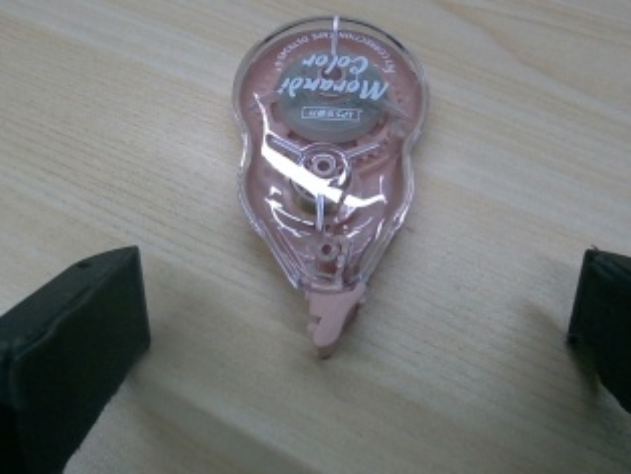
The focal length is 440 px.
(1) Estimate the correction tape dispenser at pixel [330, 85]'s real width, not how big it looks in the image. Give it in cm. No need to be exact.
Solution: The estimated width of the correction tape dispenser at pixel [330, 85] is 4 cm.
